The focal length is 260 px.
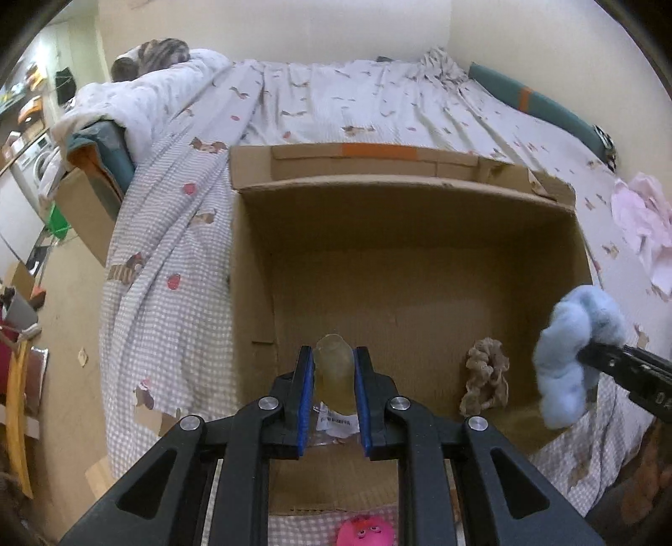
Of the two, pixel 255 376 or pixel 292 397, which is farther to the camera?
pixel 255 376

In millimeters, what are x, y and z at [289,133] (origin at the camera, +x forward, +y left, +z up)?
(506, 99, 343)

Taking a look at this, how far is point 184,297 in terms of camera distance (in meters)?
0.26

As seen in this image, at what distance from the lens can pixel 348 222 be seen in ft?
0.60

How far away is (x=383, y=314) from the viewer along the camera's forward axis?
0.23 metres

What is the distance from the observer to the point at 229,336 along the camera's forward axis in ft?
0.78

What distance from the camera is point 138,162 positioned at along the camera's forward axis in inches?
13.23

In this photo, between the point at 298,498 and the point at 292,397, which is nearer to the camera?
the point at 292,397

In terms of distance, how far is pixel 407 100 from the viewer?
72.1cm

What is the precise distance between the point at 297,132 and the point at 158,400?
563mm

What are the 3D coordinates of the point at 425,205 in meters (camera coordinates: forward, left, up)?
(0.163, -0.063, 0.055)

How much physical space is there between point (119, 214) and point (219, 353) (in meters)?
0.33

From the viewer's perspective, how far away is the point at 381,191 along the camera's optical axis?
0.14 metres

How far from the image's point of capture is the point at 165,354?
8.80 inches

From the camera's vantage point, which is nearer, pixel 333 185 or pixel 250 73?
pixel 333 185

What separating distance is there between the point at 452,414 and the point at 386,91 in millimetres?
1038

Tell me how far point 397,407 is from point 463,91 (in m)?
1.37

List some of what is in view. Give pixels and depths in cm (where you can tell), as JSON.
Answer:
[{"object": "open cardboard box", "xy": [403, 185], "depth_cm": 14.0}, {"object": "pink cloth", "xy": [643, 219]}, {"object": "beige scrunchie", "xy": [485, 378], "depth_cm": 20.2}, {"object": "translucent yellowish soft toy", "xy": [334, 374], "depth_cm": 11.8}, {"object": "checked bedsheet", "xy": [168, 336], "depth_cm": 23.5}, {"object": "pink plush", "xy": [366, 534]}]
